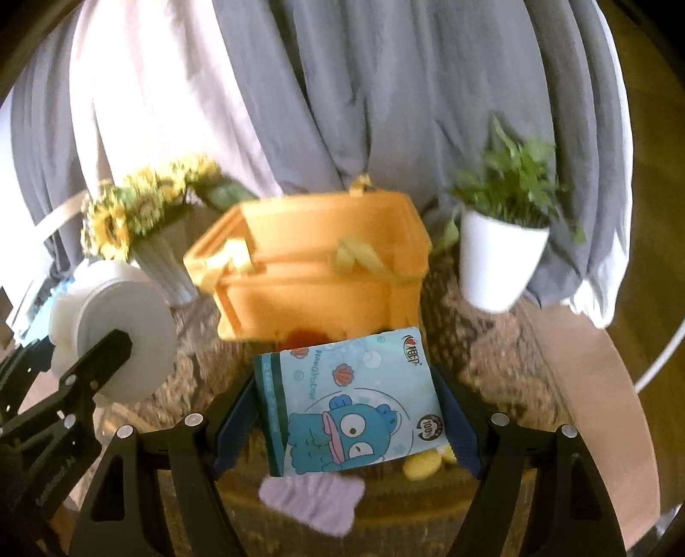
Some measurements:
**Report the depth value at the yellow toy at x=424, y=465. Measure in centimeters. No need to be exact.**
21 centimeters

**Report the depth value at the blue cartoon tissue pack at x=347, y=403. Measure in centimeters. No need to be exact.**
9 centimeters

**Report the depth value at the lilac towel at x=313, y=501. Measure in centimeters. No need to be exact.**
17 centimeters

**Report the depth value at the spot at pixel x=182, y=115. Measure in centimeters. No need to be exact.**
34 centimeters

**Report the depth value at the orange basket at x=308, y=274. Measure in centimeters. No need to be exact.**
29 centimeters

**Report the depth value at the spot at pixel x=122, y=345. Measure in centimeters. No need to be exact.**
11 centimeters

